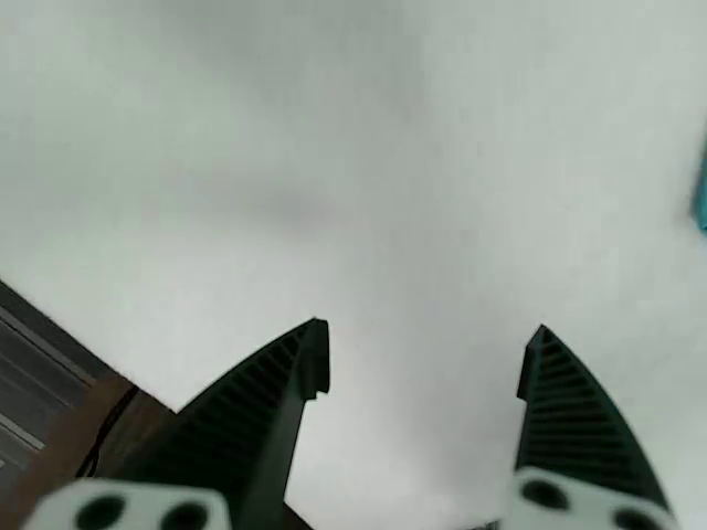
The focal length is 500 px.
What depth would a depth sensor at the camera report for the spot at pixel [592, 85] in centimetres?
15.4
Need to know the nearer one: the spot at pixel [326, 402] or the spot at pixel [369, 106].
spot at pixel [369, 106]
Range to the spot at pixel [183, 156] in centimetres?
16.1
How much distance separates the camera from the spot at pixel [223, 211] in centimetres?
16.8
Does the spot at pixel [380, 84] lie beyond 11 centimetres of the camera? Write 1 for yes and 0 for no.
1
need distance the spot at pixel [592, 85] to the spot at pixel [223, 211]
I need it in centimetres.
12.4
